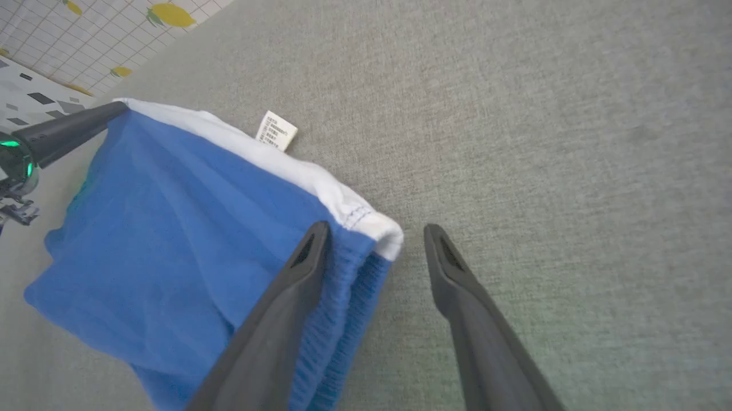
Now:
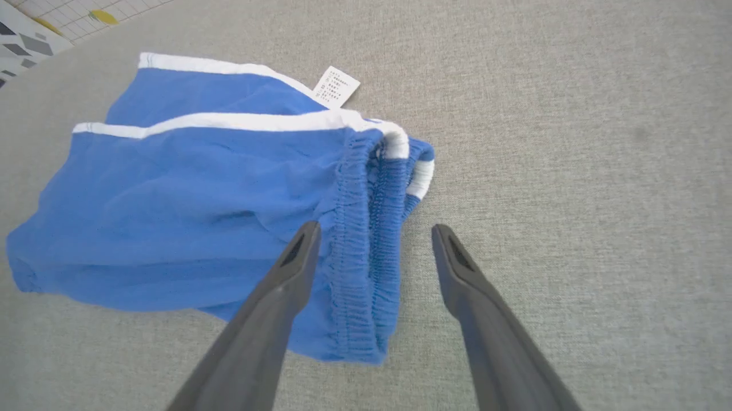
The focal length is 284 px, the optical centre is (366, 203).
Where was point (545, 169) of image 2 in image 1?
[582, 212]
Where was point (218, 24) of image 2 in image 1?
[188, 71]
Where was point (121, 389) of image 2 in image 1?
out of view
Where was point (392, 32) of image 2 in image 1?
[359, 48]
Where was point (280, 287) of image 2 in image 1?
on the gripper
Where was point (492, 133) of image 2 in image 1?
[497, 166]
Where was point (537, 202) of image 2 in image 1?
[575, 265]
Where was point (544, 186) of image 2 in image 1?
[583, 240]
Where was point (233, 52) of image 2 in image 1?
[201, 100]
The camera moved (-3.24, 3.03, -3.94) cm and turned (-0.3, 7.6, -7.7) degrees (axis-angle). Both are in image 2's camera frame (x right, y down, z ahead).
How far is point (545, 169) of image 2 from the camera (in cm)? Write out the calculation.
Match in image 1: (582, 212)
Lens distortion: small
Without the rotation = (582, 212) rotated by (0.3, -7.6, 7.7) degrees = (525, 234)
Disparity in y = 234 - 169 = 65 px
Pixels from centre = 234 - 203 = 31 px
Depth = (focal length × move down - pixels from centre × move ahead) / disparity = (284 × 3.03 - 31 × (-3.94)) / 65 = (860.52 - (-122.14)) / 65 = 982.66 / 65 = 15.1 cm
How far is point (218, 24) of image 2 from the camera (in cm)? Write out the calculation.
Match in image 1: (188, 71)
Lens distortion: small
Without the rotation = (188, 71) rotated by (0.3, -7.6, 7.7) degrees = (152, 29)
Disparity in x = 152 - 218 = -66 px
Pixels from centre = 152 - 366 = -214 px
Depth = (focal length × move right - pixels from centre × move ahead) / disparity = (284 × (-3.24) - (-214) × (-3.94)) / (-66) = (-920.16 - 843.16) / (-66) = -1763.32 / (-66) = 26.7 cm
